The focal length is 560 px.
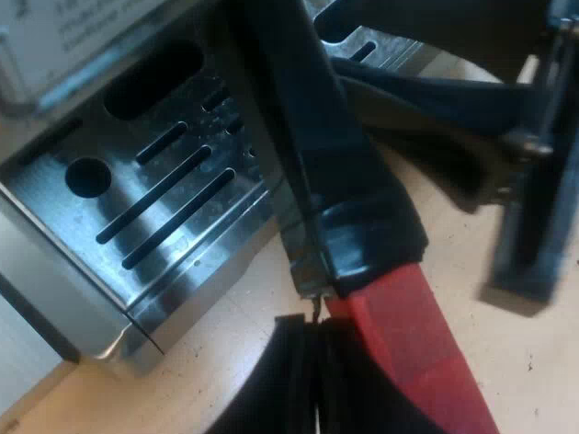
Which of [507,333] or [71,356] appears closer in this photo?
[71,356]

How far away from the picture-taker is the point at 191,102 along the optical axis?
270 mm

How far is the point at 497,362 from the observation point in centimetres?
33.3

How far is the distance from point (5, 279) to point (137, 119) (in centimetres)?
8.9

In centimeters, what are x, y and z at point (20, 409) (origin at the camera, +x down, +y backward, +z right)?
(8.3, -24.2, -11.6)

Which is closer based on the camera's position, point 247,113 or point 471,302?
point 247,113

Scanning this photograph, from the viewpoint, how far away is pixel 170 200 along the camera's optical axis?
253mm

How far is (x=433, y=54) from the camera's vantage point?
333mm

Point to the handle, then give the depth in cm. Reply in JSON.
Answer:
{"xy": [316, 133], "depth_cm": 11.7}

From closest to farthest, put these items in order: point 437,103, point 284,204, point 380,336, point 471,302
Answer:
point 380,336, point 284,204, point 437,103, point 471,302

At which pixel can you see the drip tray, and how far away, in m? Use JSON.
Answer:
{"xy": [50, 207], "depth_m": 0.239}

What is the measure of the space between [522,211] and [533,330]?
232 millimetres

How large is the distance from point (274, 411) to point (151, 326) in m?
0.172

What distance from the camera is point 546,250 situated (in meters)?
0.138

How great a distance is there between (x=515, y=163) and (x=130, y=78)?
0.187 m

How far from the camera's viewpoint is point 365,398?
0.082 meters

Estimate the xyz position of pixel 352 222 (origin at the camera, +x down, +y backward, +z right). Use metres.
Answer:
(0.001, -0.109, 0.012)

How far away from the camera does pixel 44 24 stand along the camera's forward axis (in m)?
0.063

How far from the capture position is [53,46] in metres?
0.067
